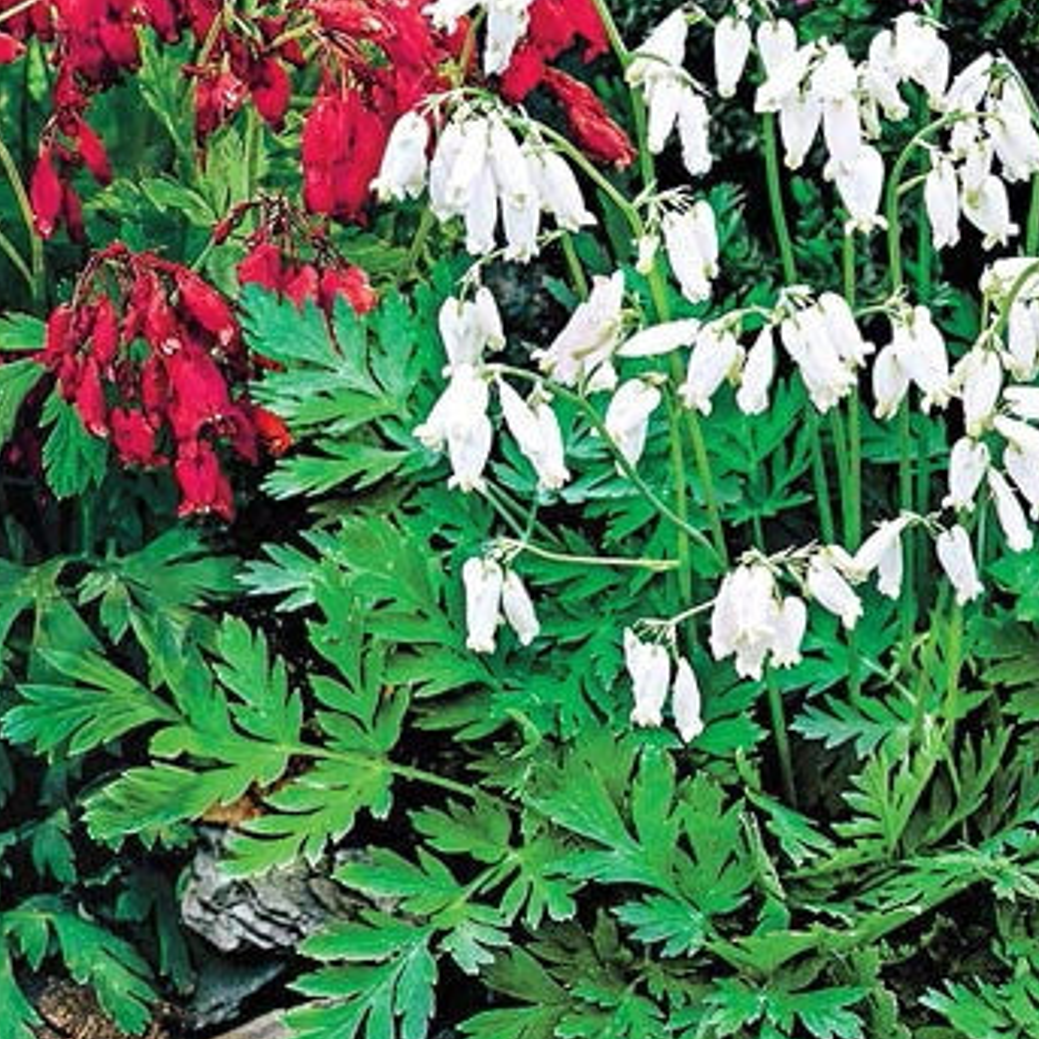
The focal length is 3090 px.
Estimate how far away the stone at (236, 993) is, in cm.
448.0
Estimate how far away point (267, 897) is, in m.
4.352
